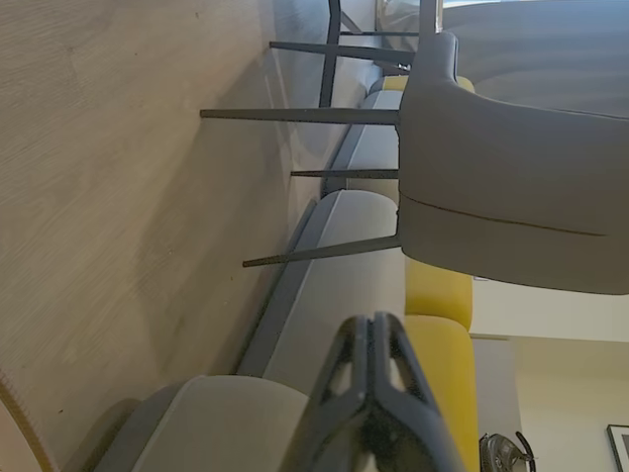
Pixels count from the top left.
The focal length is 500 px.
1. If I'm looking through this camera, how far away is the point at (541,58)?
Roughly 3355 millimeters from the viewpoint.
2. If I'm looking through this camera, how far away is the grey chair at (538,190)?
Roughly 921 millimeters from the viewpoint.
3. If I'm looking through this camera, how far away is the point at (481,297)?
Roughly 2781 millimeters from the viewpoint.
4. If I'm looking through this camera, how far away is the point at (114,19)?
Roughly 812 millimeters from the viewpoint.
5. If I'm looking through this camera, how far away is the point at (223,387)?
Roughly 755 millimeters from the viewpoint.
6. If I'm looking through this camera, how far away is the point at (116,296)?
Roughly 810 millimeters from the viewpoint.
